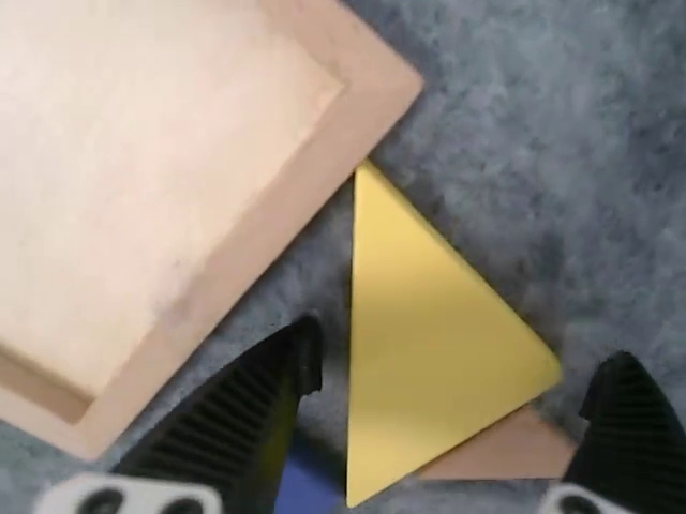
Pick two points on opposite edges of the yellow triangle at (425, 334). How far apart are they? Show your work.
Physical span ≈ 4.3 cm
Endpoints: (349, 333), (539, 337)
Span in pixels = sqrt((539 - 349)^2 + (337 - 333)^2) = 190 px
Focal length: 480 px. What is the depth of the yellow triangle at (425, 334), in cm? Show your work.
Depth = focal length * physical span / span in pixels = 480 * 4.3 / 190 = 10.9 cm
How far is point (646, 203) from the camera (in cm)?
10.2
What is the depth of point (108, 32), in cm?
8.6
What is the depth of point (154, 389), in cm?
11.3
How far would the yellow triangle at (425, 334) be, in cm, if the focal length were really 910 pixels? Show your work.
Depth = focal length * physical span / span in pixels = 910 * 4.3 / 190 = 20.6 cm
